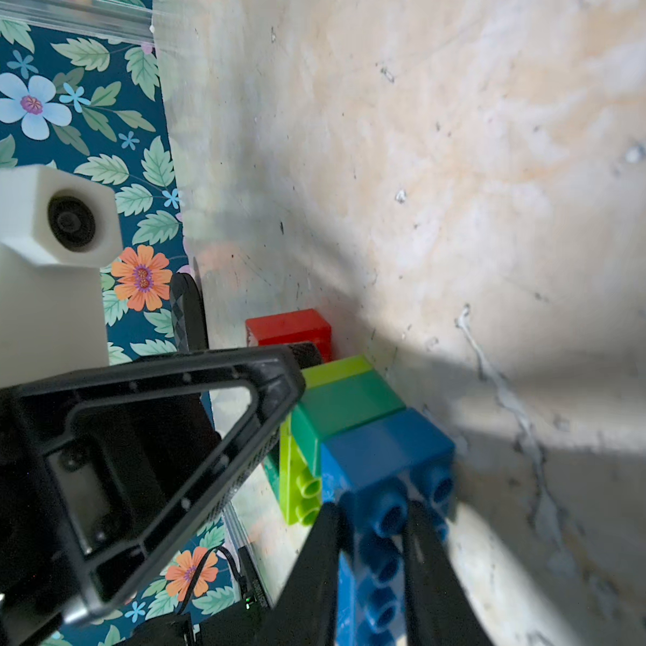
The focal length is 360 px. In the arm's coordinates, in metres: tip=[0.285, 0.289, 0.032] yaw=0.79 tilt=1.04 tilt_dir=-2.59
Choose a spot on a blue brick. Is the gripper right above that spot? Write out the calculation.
Blue brick: at (382, 453)
Where the gripper would land: (435, 486)
Gap right in the image ≈ -0.001 m
Gap up in the image ≈ 0.017 m
Image right, in the arm's axes = (cos(yaw), sin(yaw)) = (cos(0.79), sin(0.79)) = (0.704, 0.710)
Image up, in the arm's axes = (-sin(yaw), cos(yaw)) = (-0.710, 0.704)
Move = gap right * image right + gap up * image up = -0.001 * (0.704, 0.710) + 0.017 * (-0.710, 0.704) = (-0.013, 0.011) m
Target = tip + move = (0.285, 0.289) + (-0.013, 0.011) = (0.272, 0.300) m
Distance to move = sqrt((-0.013)^2 + 0.011^2) = 0.017 m
Lined up (within 0.02 m)? 0.017 < 0.02, so yes
